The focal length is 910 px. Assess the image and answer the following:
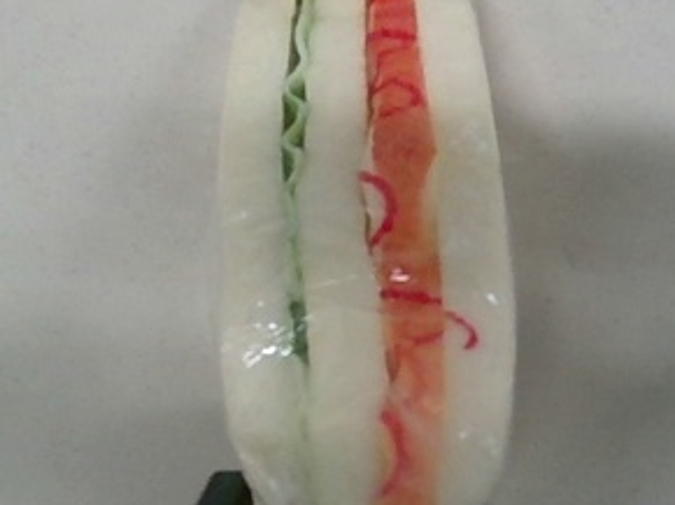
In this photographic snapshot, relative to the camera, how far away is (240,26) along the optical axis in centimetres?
17.0

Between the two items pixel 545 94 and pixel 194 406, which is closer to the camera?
pixel 545 94

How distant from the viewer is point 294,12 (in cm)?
17.0

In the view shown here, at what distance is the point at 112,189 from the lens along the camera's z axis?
8.37 inches

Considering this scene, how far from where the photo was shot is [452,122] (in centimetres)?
14.8

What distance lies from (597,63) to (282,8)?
0.070 metres

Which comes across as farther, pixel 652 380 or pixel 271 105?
pixel 652 380

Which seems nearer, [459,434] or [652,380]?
[459,434]

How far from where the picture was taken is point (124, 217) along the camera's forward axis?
21.4 cm

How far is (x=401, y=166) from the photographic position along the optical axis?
146 mm

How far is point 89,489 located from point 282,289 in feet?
0.407

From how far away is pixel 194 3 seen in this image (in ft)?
0.650

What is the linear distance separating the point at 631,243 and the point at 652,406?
4.2 cm

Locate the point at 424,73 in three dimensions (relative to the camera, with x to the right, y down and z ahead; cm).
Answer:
(1.5, -3.1, 15.4)

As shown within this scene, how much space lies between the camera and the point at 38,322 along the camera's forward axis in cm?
22.4

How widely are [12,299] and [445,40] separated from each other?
12.6cm

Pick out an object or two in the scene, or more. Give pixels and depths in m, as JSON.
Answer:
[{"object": "wrapped triangular white-bread sandwich", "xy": [366, 361], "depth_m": 0.134}]

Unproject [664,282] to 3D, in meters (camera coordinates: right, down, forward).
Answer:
(0.077, 0.007, 0.206)
